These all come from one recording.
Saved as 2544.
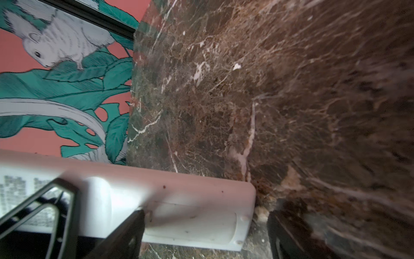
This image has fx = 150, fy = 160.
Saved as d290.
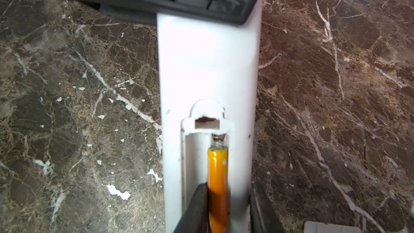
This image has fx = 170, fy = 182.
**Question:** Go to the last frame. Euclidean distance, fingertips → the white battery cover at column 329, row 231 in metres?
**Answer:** approximately 0.170 m

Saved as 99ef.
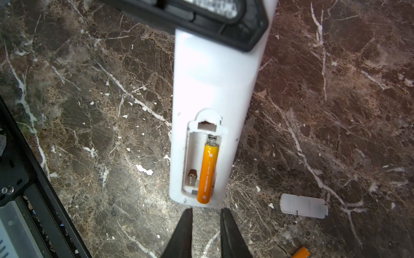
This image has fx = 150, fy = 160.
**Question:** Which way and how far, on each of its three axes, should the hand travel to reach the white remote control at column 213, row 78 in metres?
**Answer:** 0.006 m to the right, 0.077 m up and 0.024 m forward

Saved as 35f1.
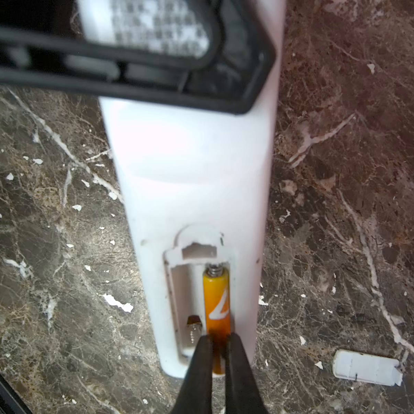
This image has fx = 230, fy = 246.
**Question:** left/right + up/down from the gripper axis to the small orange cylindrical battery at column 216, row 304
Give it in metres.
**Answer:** 0.001 m to the right and 0.023 m up

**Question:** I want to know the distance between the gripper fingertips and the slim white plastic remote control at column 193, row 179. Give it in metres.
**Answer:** approximately 0.067 m

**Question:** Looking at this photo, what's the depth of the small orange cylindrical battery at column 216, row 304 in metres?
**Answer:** approximately 0.083 m

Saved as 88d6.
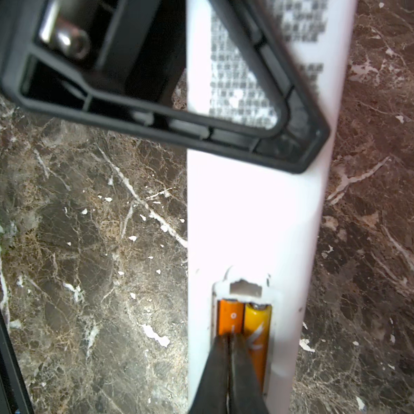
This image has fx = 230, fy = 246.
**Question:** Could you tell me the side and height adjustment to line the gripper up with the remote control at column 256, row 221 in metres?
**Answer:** 0.011 m to the right and 0.051 m up

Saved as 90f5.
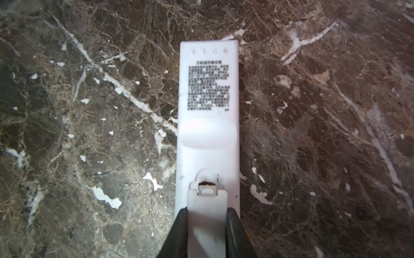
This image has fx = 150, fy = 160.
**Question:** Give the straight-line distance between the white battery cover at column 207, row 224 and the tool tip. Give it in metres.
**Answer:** approximately 0.005 m

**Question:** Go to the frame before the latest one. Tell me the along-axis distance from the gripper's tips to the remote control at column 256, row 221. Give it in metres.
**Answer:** approximately 0.005 m

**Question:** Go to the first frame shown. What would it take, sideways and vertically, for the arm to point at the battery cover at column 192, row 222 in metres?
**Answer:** 0.008 m to the left and 0.007 m down

